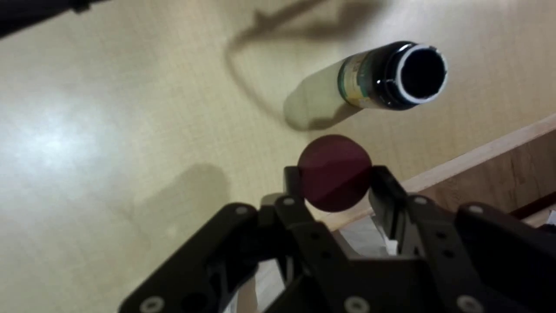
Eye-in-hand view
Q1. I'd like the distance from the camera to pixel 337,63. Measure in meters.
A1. Pixel 337,63 sits about 0.277 meters away.

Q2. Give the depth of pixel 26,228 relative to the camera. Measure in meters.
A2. Pixel 26,228 sits about 0.250 meters away.

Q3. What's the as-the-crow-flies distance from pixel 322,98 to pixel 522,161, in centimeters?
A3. Around 143.9 centimeters, point to point.

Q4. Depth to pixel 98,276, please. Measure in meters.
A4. 0.269 meters.

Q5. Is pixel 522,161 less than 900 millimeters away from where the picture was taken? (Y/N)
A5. N

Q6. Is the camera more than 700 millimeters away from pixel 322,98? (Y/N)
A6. N

